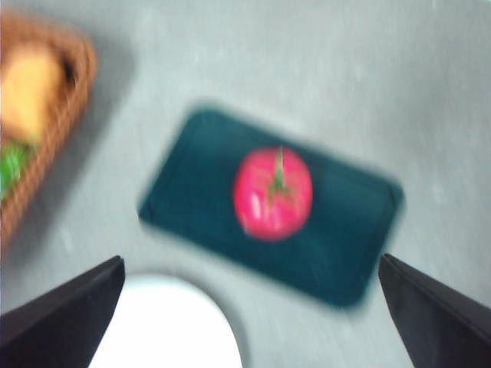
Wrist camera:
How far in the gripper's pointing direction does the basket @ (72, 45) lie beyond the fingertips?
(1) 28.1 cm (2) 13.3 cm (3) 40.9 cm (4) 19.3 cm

(1)

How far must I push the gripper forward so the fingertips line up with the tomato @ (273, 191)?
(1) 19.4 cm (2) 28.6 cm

(1)

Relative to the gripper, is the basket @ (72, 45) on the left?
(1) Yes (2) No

(1)

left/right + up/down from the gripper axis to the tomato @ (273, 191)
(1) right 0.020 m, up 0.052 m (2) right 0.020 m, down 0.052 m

(2)

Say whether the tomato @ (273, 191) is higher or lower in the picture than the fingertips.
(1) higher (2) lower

(1)

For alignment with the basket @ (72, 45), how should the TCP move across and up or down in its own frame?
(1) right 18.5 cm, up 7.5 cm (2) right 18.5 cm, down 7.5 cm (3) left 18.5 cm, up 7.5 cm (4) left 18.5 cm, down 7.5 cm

(3)

